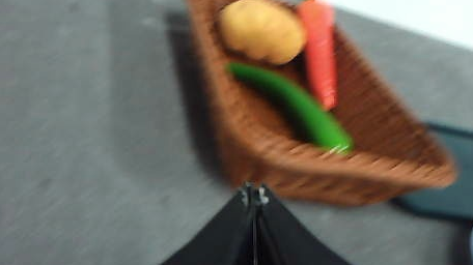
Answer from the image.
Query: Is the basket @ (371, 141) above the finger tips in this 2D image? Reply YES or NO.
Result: YES.
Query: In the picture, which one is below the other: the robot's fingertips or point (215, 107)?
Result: The robot's fingertips appear below point (215, 107) in the picture.
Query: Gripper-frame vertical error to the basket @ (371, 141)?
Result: Move the gripper 10.8 cm down.
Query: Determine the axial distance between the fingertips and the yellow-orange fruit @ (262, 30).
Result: Close to 34.7 cm.
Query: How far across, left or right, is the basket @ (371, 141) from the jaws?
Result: Just about 10.6 cm right.
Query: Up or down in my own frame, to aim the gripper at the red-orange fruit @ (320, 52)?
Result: Move the gripper down.
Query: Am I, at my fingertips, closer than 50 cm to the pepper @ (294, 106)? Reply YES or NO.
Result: YES
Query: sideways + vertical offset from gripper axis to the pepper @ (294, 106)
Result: Move 3.4 cm right and 7.2 cm down.
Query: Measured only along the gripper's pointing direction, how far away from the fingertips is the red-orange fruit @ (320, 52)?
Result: It's 36.2 cm.
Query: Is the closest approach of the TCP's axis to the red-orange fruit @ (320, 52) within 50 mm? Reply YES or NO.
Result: NO
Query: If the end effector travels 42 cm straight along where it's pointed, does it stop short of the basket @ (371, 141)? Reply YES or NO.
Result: NO
